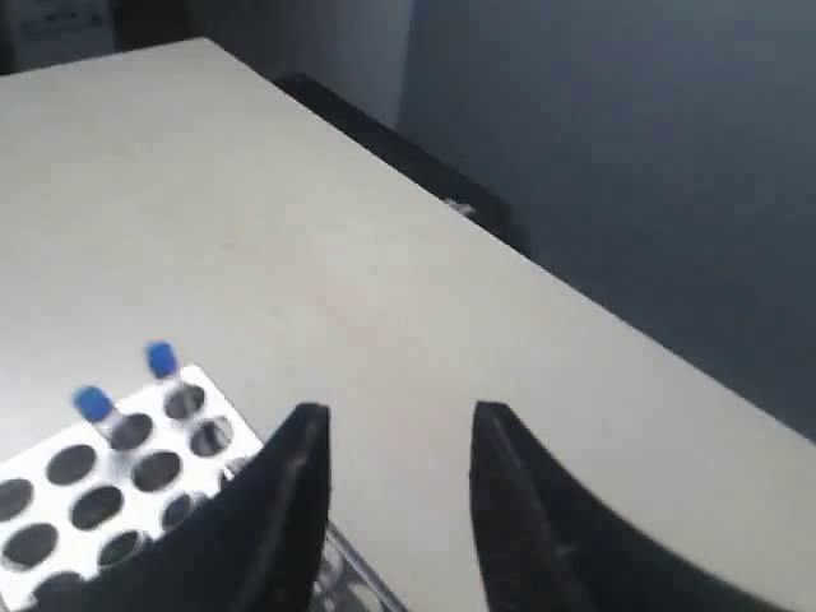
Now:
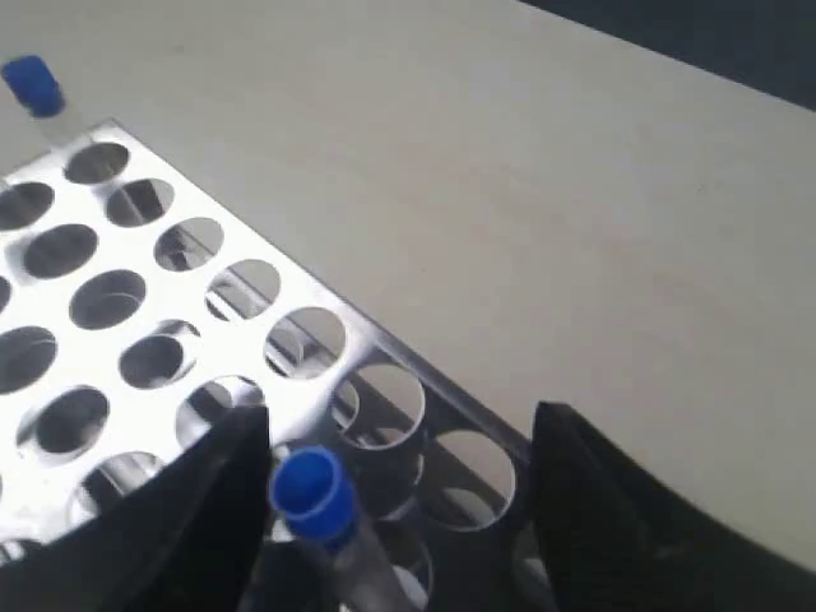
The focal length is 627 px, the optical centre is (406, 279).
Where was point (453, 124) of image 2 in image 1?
[436, 348]
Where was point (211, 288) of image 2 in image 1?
hidden
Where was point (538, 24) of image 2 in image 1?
[510, 265]
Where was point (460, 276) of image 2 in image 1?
[427, 487]
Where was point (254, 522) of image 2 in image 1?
on the gripper
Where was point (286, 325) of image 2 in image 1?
hidden
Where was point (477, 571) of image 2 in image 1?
out of view
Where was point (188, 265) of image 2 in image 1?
hidden
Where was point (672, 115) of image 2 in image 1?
[600, 365]
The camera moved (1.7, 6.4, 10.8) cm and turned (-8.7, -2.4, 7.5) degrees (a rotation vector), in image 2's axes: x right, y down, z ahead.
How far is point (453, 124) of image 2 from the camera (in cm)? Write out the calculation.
Same point in image 1: (436, 348)
Lens distortion: small
Corrected for the turn = (436, 348) rotated by (8.7, 2.4, -7.5) degrees = (465, 247)
Parallax in y = 247 − 124 = 123 px
Pixels from centre = 247 − 279 = -32 px
Depth = (focal length × move down − pixels from centre × move ahead) / parallax = (627 × 6.4 − (-32) × 10.8) / 123 = (4012.8 − (-345.6)) / 123 = 4358.4 / 123 = 35.4 cm
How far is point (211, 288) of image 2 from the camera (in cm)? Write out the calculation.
Same point in image 1: hidden, so can't triangulate
Depth by eye ≈ 17.7 cm
